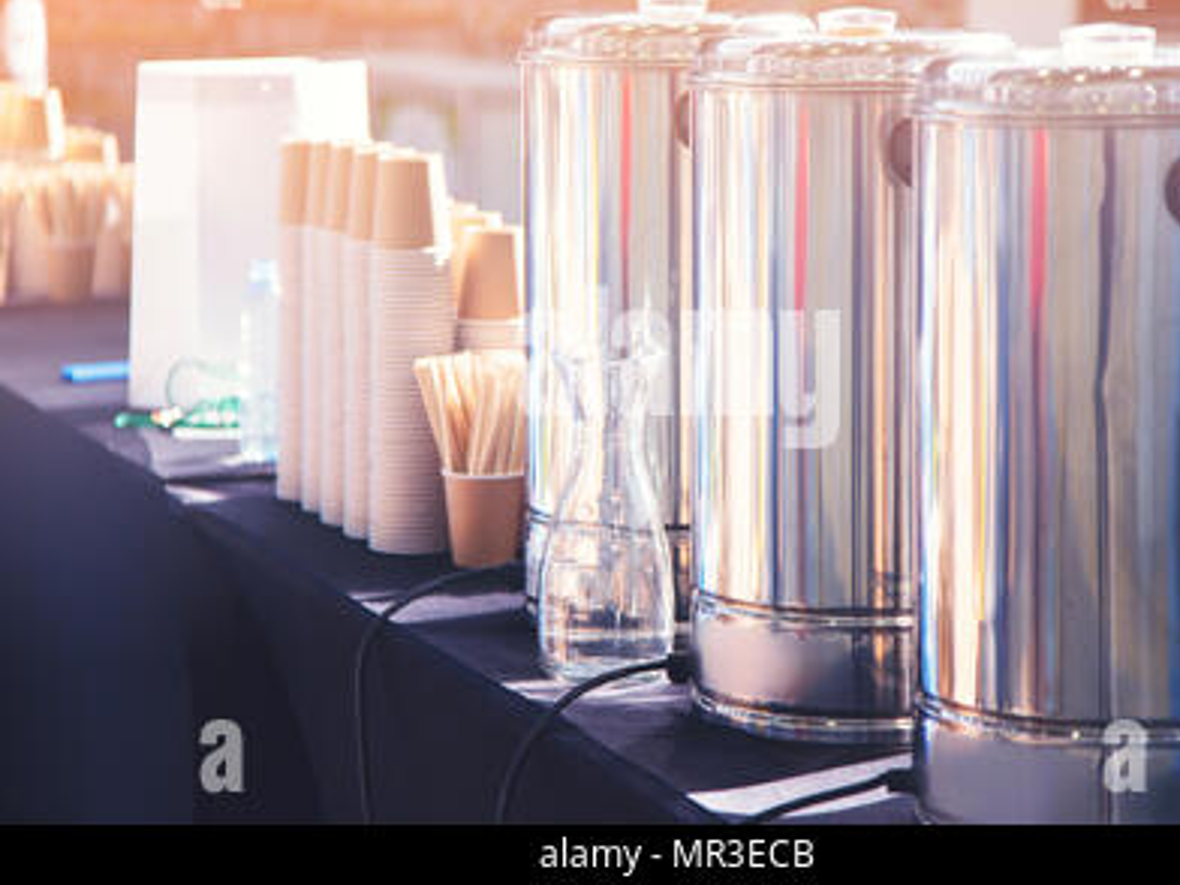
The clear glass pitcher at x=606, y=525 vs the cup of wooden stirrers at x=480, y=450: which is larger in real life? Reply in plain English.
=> Of the cup of wooden stirrers at x=480, y=450 and the clear glass pitcher at x=606, y=525, the one you would call bigger is the clear glass pitcher.
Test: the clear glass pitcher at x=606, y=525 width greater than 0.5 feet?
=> No.
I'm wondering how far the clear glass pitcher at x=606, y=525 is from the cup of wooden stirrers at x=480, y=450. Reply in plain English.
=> Straight-line distance, the cup of wooden stirrers at x=480, y=450 to the clear glass pitcher at x=606, y=525: 1.2 feet.
